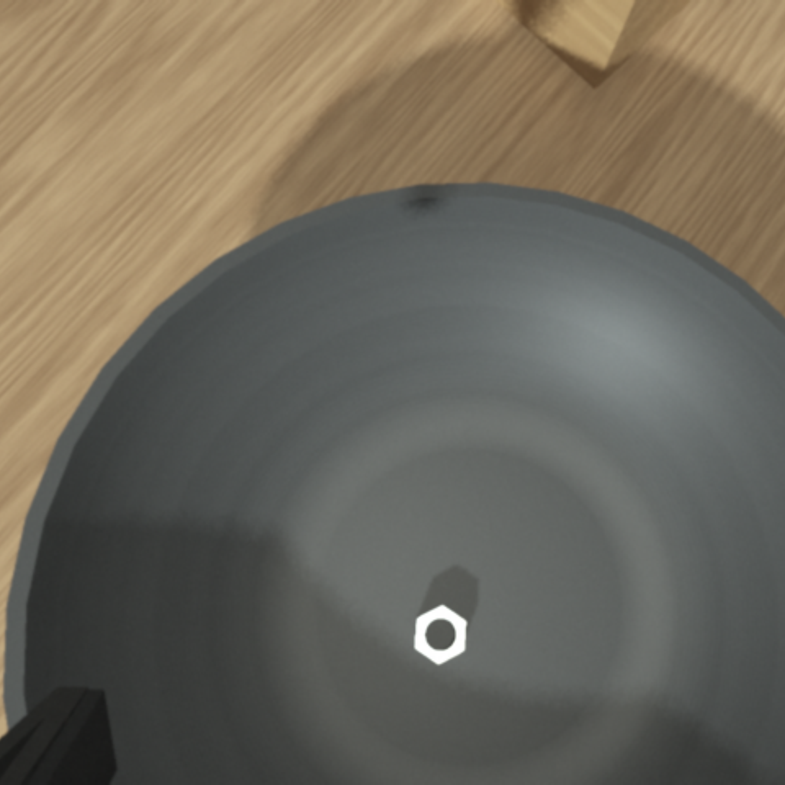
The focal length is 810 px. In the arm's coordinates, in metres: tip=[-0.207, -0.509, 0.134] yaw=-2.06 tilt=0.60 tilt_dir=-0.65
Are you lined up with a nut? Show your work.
Nut: pixel (452, 646)
Spot straight below the gripper: (409, 663)
Error right in the picture ≈ 0.007 m
Error up in the picture ≈ 0.004 m
Picture right, in the arm's axes = (cos(yaw), sin(yaw)) = (cos(-2.06), sin(-2.06)) = (-0.470, -0.883)
Picture up, in the arm's axes = (-sin(yaw), cos(yaw)) = (0.883, -0.470)
Move = error right × picture right + error up × picture up = 0.007 × (-0.470, -0.883) + 0.004 × (0.883, -0.470) = (0.000, -0.008) m
Target = tip + move = (-0.207, -0.509) + (0.000, -0.008) = (-0.207, -0.517) m
Distance to move = √(0.000² + (-0.008)²) = 0.008 m
Lined up (within 0.02 m)? 0.008 < 0.02, so yes
